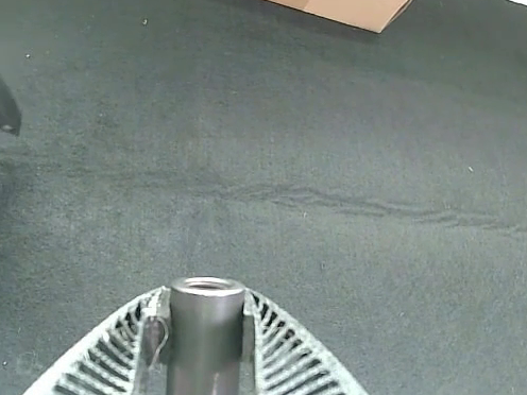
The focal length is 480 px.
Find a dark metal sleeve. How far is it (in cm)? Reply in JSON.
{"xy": [206, 306], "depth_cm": 12.0}
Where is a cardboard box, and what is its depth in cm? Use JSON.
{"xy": [362, 3], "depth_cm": 41.2}
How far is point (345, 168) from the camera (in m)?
0.37
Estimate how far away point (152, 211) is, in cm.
29.7
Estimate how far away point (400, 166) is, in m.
0.39
